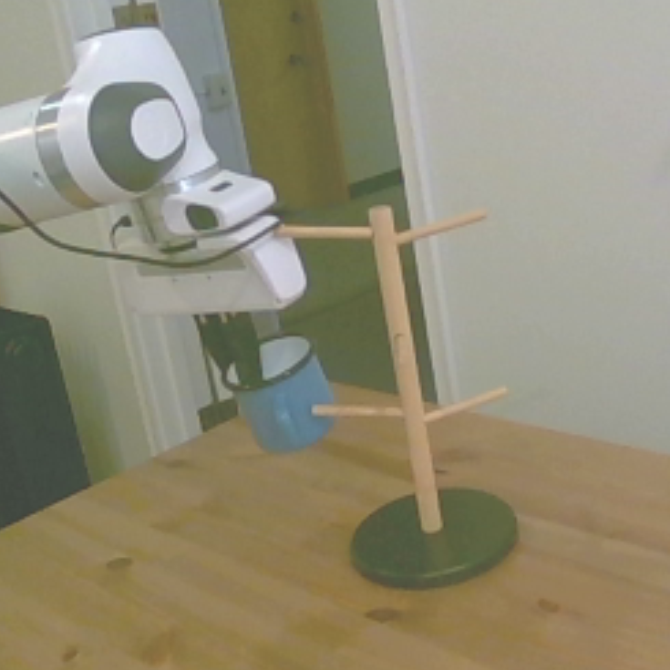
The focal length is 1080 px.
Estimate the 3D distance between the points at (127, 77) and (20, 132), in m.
0.090
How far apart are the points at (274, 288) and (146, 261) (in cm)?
15.4
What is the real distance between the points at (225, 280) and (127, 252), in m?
0.117
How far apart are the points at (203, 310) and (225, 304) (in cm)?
4.3
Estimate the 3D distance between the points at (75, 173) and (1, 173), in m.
0.062
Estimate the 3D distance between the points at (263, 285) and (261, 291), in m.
0.008
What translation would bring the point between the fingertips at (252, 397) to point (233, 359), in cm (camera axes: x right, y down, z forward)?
-1.2, -3.8, -2.6
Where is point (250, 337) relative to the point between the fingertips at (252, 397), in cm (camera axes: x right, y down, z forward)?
0.2, -5.7, -2.3
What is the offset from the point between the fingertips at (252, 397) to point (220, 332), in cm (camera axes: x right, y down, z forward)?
-2.3, -6.3, -3.2
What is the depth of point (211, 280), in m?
0.938
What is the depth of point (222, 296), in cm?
93.9
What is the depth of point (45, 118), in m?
0.803
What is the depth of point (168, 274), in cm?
96.5
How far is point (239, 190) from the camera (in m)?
0.910
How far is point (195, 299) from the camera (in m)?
0.959
